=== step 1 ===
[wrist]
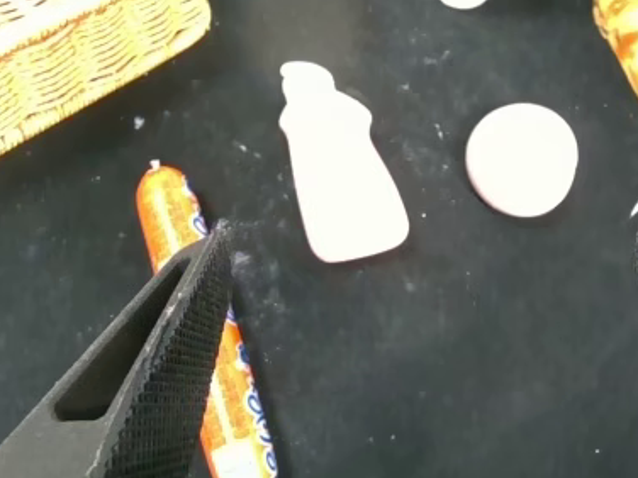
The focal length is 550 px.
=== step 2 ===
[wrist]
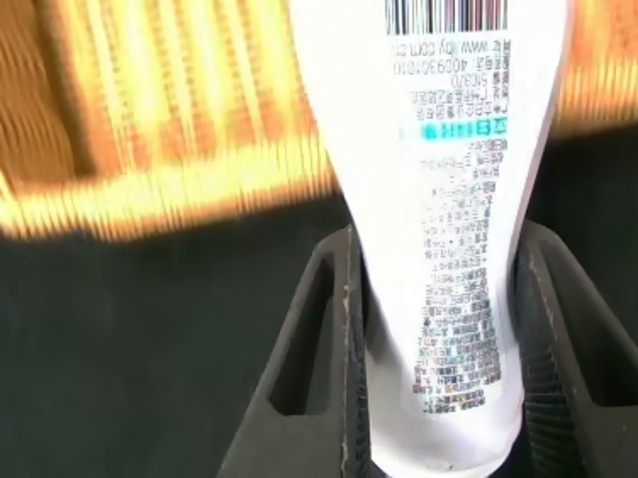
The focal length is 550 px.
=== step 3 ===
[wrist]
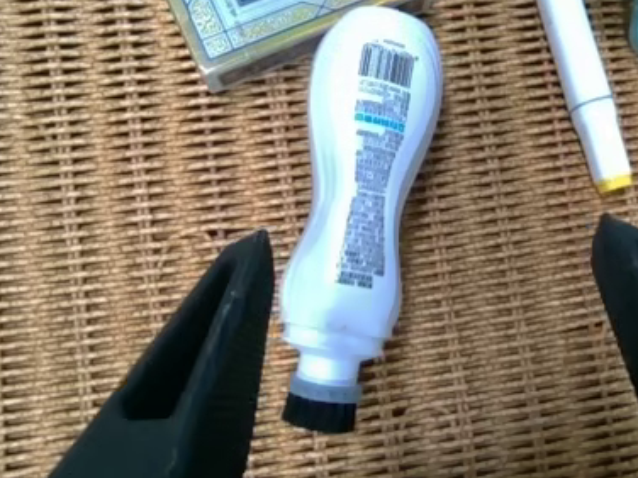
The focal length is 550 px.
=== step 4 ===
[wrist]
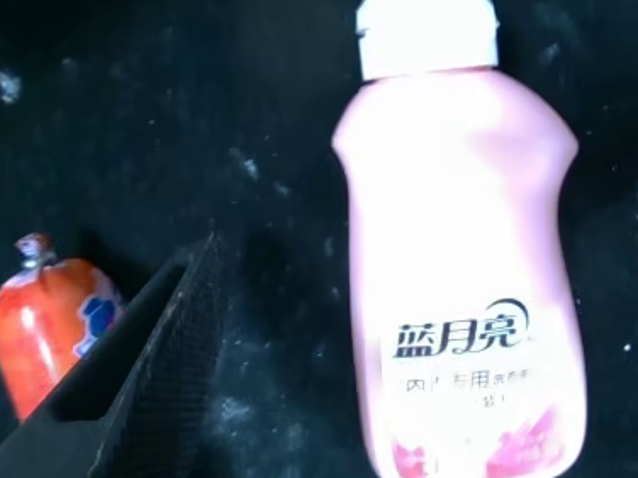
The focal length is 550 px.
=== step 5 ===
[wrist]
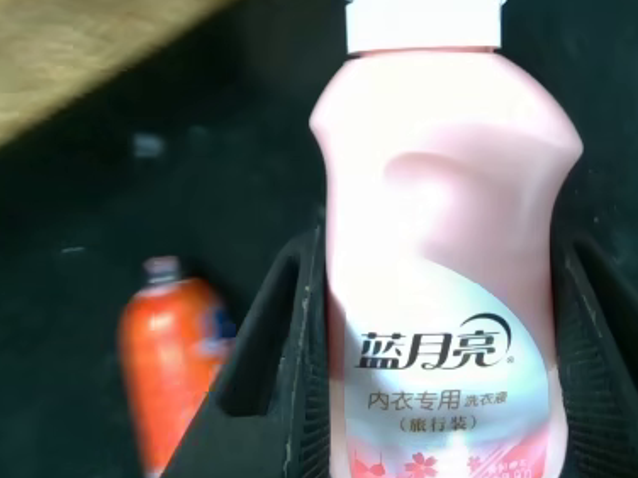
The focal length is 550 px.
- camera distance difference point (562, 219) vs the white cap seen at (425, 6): 80 millimeters
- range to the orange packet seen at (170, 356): 151 millimeters
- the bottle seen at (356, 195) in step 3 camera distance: 190 millimeters
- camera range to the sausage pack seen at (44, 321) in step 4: 121 millimeters
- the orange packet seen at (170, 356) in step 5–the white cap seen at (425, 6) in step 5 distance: 109 millimeters
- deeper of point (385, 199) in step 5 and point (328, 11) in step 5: Point (328, 11) in step 5
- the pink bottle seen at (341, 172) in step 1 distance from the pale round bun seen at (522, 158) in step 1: 109 millimeters
